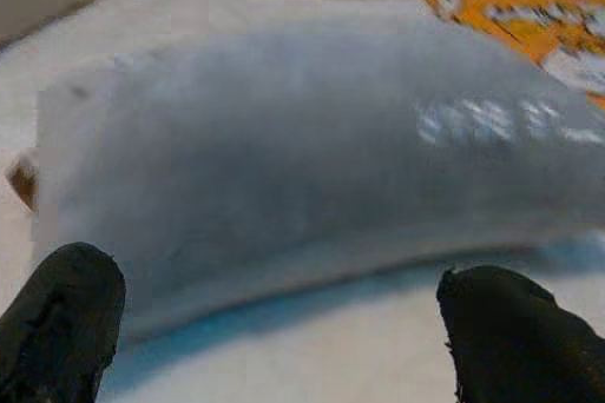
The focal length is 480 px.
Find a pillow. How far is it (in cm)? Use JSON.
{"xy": [261, 164], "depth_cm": 24.4}
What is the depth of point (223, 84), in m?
0.259
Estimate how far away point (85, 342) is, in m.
0.075
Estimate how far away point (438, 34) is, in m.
0.326
